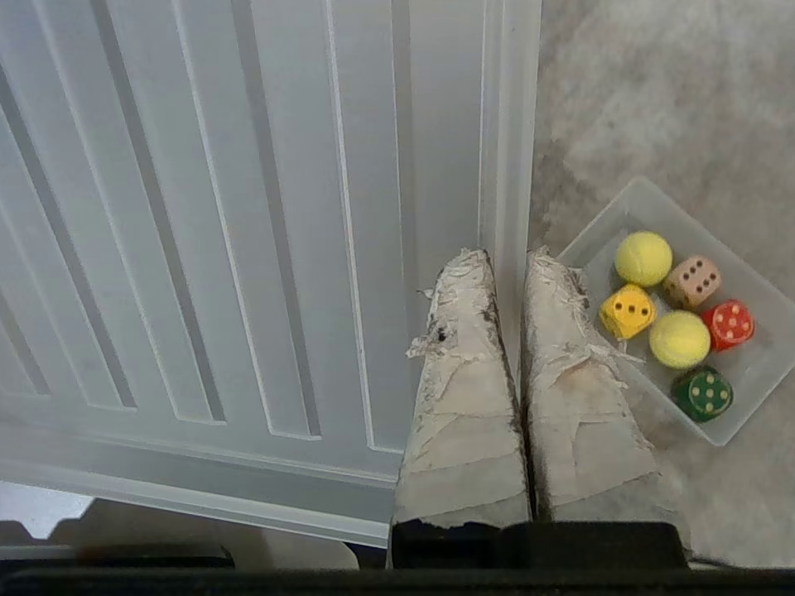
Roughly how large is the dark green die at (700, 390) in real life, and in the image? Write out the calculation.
Actual size ≈ 5.4 cm
Endpoints: (684, 374), (721, 412)
Size in pixels = √((721 - 684)² + (412 - 374)²) = 53 px
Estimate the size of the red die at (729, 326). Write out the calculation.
Actual size ≈ 4.7 cm
Endpoints: (719, 304), (737, 344)
Size in pixels = √((737 - 719)² + (344 - 304)²) = 44 px
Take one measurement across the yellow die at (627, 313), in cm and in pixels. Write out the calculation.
Actual size ≈ 4.9 cm
Endpoints: (614, 295), (640, 330)
Size in pixels = √((640 - 614)² + (330 - 295)²) = 44 px
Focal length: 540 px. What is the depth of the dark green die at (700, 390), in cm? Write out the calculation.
Distance from the camera = focal length · actual size / size in pixels = 540 · 5.4 / 53 = 55.0 cm
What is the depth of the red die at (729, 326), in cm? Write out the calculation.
Distance from the camera = focal length · actual size / size in pixels = 540 · 4.7 / 44 = 57.7 cm
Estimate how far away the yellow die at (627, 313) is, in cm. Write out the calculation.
Distance from the camera = focal length · actual size / size in pixels = 540 · 4.9 / 44 = 60.1 cm
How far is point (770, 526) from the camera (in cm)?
59.8
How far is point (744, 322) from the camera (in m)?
0.58
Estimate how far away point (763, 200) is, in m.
0.66
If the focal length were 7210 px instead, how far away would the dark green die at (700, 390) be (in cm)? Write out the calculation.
Distance from the camera = focal length · actual size / size in pixels = 7210 · 5.4 / 53 = 734.6 cm
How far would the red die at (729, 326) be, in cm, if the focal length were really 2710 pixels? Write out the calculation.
Distance from the camera = focal length · actual size / size in pixels = 2710 · 4.7 / 44 = 289.5 cm
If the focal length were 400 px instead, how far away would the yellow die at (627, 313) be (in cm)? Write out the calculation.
Distance from the camera = focal length · actual size / size in pixels = 400 · 4.9 / 44 = 44.5 cm
